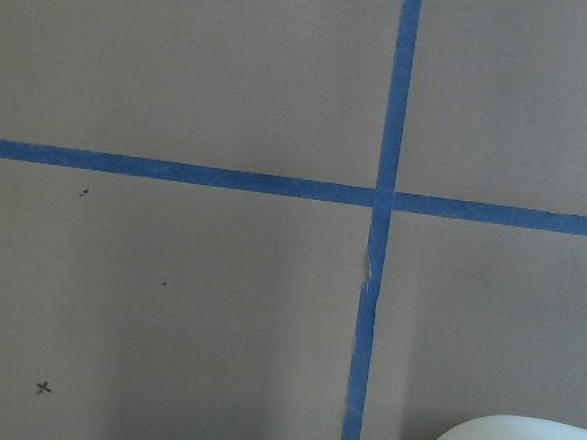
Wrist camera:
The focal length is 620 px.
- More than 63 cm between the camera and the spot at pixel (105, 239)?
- No
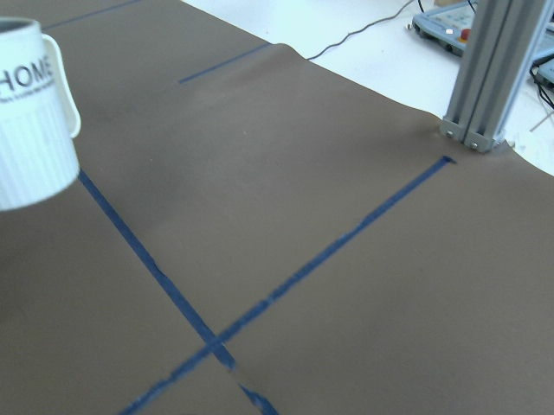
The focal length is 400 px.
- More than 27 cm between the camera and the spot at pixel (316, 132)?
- Yes
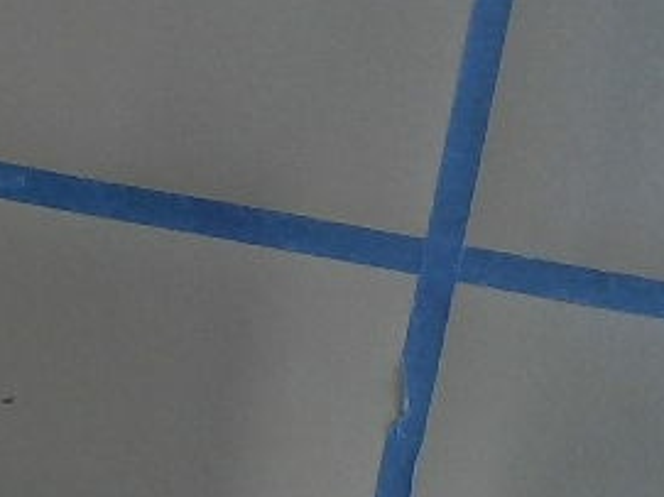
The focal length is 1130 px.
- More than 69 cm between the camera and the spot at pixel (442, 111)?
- No
